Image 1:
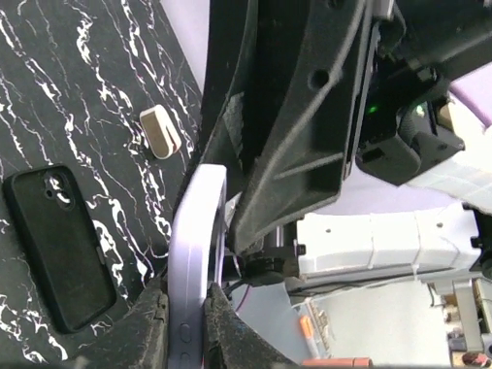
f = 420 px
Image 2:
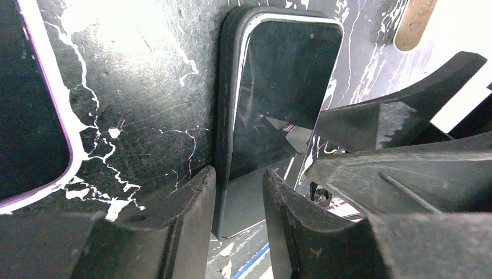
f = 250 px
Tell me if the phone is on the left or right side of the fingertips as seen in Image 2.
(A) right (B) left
B
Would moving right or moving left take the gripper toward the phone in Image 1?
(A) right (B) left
B
